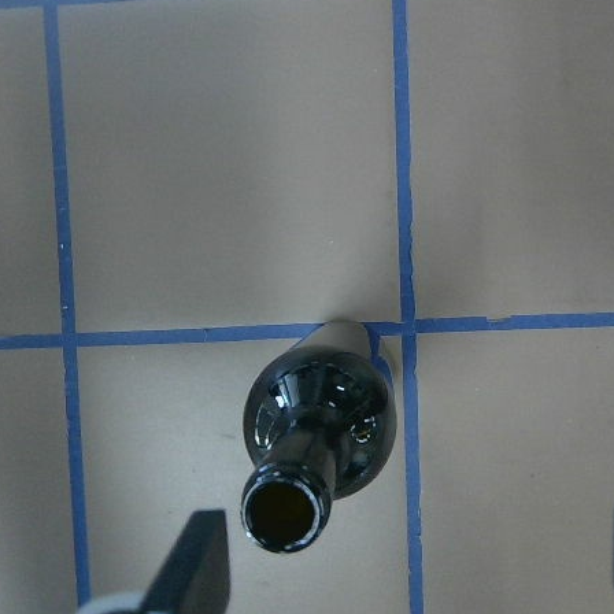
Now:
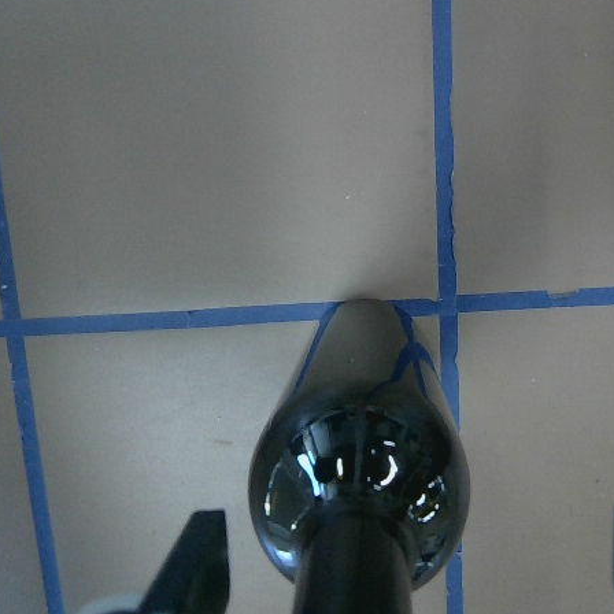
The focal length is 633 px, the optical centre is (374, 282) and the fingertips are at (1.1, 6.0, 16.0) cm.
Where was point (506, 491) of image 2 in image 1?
[457, 484]
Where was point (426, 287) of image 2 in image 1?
[392, 312]
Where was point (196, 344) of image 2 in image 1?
[211, 355]
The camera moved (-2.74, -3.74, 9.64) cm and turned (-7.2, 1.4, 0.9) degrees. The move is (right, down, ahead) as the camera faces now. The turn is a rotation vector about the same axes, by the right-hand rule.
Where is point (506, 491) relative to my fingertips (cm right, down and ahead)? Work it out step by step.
Same point in image 1: (457, 484)
Lens distortion: small
Without the rotation = (457, 484) rotated by (7.2, -1.4, -0.9) degrees = (441, 398)
Parallax in y = 398 − 491 = -93 px
Pixels from centre = 398 − 282 = 116 px
Depth = (focal length × move down − pixels from centre × move ahead) / parallax = (633 × (-3.74) − 116 × 9.64) / (-93) = (-2367.42 − 1118.24) / (-93) = -3485.66 / (-93) = 37.5 cm
Right of the camera = (x − centre x) × depth / focal length = (506 − 374) × 37.5 / 633 = 7.8 cm
Down from the camera = (y − centre y) × depth / focal length = (491 − 282) × 37.5 / 633 = 12.4 cm
From the fingertips = (right, down, depth) − fingertips = (7.8, 12.4, 37.5) − (1.1, 6.0, 16.0) = (6.7, 6.4, 21.5) cm
Would the fingertips close on that exact spot? no
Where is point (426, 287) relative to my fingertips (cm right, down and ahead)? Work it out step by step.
Same point in image 1: (392, 312)
Lens distortion: small
Without the rotation = (392, 312) rotated by (7.2, -1.4, -0.9) degrees = (376, 232)
Parallax in y = 232 − 287 = -55 px
Pixels from centre = 232 − 282 = -50 px
Depth = (focal length × move down − pixels from centre × move ahead) / parallax = (633 × (-3.74) − (-50) × 9.64) / (-55) = (-2367.42 − (-482)) / (-55) = -1885.42 / (-55) = 34.3 cm
Right of the camera = (x − centre x) × depth / focal length = (426 − 374) × 34.3 / 633 = 2.8 cm
Down from the camera = (y − centre y) × depth / focal length = (287 − 282) × 34.3 / 633 = 0.3 cm
From the fingertips = (right, down, depth) − fingertips = (2.8, 0.3, 34.3) − (1.1, 6.0, 16.0) = (1.7, -5.7, 18.3) cm
Would the fingertips close on that exact spot? no
